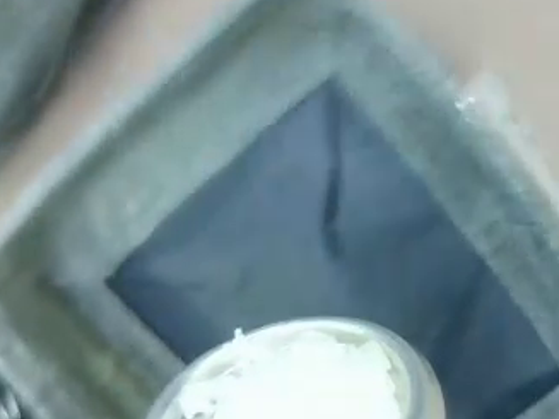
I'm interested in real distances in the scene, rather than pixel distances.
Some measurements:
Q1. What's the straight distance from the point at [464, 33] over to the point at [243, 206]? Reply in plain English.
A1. Around 13.7 cm.

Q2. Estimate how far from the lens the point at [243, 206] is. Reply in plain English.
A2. 30.8 cm from the camera.

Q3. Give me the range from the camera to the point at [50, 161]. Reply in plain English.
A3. Roughly 32.4 cm.

